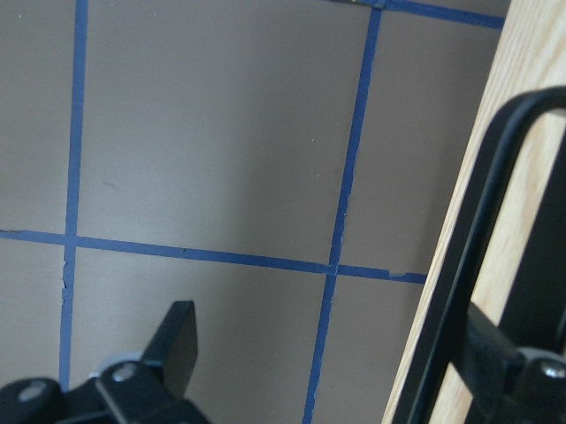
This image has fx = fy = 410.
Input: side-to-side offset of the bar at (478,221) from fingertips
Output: right by 45 millimetres
